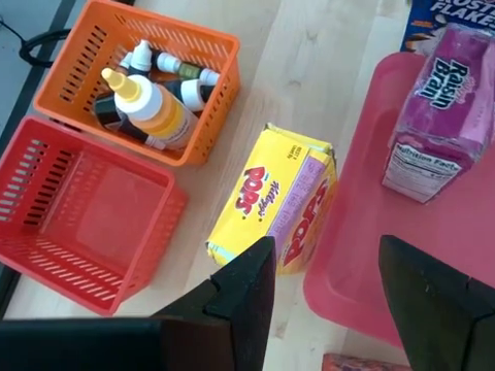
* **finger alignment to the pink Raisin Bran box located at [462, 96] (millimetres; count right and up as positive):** +72, +42
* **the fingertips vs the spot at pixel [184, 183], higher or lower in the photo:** lower
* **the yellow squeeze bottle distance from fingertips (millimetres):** 172
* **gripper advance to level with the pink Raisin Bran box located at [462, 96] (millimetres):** 72
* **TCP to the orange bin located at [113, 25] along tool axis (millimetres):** 241
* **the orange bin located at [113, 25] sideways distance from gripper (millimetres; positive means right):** -178
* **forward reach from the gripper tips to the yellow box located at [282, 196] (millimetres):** 52
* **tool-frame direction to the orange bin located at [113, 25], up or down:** up
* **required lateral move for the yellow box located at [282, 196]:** left
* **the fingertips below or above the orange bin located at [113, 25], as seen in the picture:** below
